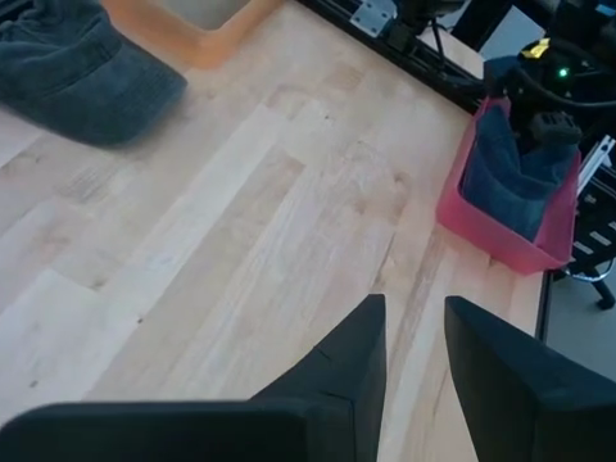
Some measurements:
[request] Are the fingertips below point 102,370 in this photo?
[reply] No.
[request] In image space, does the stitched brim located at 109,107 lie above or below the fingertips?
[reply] Above.
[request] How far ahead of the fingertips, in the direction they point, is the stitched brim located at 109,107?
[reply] 13.5 in.
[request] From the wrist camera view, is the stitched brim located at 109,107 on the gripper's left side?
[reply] Yes.
